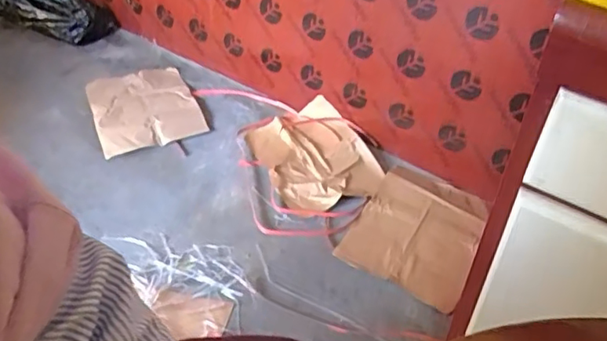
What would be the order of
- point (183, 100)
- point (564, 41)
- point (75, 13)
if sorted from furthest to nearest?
1. point (75, 13)
2. point (183, 100)
3. point (564, 41)

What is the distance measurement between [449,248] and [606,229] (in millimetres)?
625

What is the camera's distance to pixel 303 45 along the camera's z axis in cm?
150.0

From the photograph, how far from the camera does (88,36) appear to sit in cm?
185.9

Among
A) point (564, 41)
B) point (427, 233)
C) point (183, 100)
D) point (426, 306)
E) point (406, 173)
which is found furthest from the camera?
point (183, 100)

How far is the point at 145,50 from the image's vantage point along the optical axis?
1.803 m

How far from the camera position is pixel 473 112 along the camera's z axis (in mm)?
1284

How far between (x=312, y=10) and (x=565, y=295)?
94.6 centimetres

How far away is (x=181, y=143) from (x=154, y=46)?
19.45 inches

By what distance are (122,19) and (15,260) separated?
1.751 meters

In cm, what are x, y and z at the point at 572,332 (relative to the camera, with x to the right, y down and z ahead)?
(24.1, 14.6, 51.6)

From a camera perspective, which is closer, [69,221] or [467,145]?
[69,221]

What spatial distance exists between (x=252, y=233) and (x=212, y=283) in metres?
0.163

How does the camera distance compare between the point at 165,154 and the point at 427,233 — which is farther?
the point at 165,154

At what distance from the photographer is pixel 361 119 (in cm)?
151.1

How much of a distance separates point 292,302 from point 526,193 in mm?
595

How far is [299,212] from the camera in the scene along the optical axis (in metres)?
1.328

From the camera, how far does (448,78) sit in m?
1.287

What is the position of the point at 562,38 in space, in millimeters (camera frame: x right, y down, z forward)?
(251, -128, 551)

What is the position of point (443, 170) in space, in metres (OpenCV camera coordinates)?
(0.344, 0.000, 1.409)

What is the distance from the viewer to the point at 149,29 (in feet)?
6.010

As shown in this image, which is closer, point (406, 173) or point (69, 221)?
point (69, 221)

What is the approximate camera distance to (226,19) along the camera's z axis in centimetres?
159.1
